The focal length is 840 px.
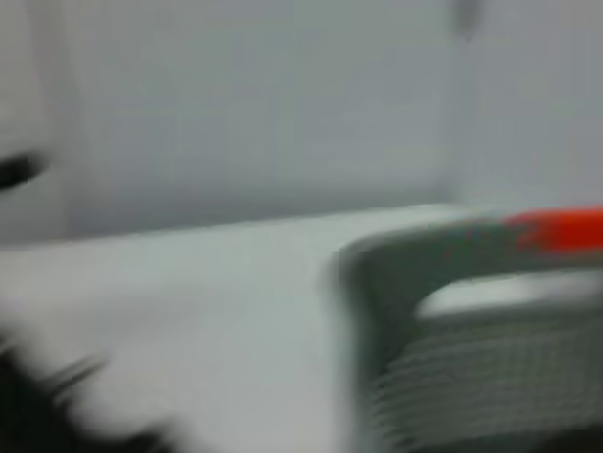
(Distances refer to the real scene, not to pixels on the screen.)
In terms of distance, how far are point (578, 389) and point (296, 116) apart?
0.37 metres

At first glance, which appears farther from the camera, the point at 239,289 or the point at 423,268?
the point at 239,289

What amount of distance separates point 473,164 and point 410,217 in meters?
0.09

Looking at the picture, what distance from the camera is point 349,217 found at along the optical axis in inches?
32.54

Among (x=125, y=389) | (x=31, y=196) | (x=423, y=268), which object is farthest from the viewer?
(x=31, y=196)

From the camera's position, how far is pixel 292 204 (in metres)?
0.84

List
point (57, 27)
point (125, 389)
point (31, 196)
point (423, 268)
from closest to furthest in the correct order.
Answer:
1. point (423, 268)
2. point (125, 389)
3. point (57, 27)
4. point (31, 196)

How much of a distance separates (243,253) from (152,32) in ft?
0.69

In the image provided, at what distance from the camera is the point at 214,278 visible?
72.9 cm

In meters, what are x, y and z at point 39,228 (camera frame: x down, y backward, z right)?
(0.002, -0.812, -0.251)

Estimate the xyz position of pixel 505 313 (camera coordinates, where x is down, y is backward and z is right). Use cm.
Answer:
(5.0, -49.2, 11.8)

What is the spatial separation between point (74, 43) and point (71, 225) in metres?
0.19

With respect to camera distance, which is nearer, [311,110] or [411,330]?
[411,330]

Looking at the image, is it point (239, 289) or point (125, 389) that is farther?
point (239, 289)

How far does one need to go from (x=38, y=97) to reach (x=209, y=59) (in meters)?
0.15

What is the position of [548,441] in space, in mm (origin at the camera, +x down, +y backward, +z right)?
(132, -529, 152)

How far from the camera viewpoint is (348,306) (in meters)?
0.45

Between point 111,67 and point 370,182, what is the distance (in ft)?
0.90

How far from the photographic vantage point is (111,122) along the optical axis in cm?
75.8

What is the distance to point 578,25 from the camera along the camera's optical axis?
70.3cm

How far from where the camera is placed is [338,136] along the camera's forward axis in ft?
2.63

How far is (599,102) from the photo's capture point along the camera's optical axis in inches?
29.46

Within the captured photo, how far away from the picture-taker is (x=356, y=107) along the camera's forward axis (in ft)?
2.58
